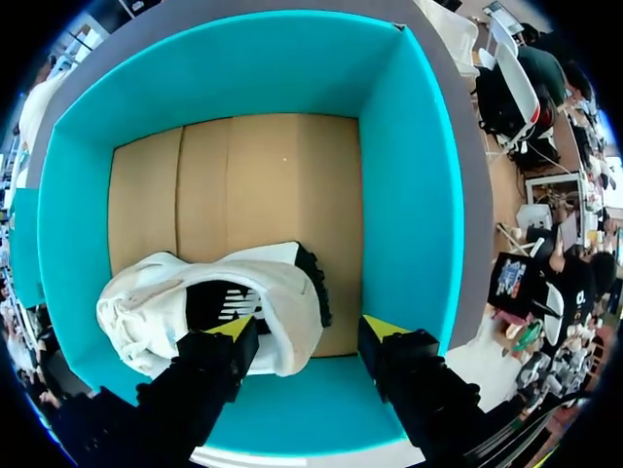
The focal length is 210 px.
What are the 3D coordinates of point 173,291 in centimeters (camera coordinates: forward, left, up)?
(11.0, 8.9, -3.4)

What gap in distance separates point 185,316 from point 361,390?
0.545 feet

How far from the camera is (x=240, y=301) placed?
17.2cm

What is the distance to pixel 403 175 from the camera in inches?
4.87

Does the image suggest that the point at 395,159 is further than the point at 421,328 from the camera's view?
Yes

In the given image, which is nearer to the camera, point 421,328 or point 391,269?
point 421,328

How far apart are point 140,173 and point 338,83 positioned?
25.9 cm

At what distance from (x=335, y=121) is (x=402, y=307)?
19.9cm

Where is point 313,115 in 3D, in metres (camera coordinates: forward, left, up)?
(0.202, -0.005, 0.139)

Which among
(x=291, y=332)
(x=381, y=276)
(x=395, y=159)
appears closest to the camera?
(x=291, y=332)

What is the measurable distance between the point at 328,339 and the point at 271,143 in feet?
0.744

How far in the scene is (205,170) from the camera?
19.9cm

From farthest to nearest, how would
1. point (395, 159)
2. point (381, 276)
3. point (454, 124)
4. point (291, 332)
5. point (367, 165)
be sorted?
point (454, 124)
point (367, 165)
point (381, 276)
point (395, 159)
point (291, 332)

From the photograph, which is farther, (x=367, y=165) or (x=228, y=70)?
(x=367, y=165)

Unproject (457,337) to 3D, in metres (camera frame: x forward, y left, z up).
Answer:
(0.238, -0.236, -0.158)

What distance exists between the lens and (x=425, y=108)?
0.277 ft

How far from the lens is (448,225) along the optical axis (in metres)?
0.083

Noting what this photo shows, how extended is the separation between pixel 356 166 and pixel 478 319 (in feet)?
1.044

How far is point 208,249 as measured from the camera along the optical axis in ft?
0.670

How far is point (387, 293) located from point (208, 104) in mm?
249

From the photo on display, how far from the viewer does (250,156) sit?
0.201 m

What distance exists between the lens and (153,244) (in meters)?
0.200

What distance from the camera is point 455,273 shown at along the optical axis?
0.262 feet
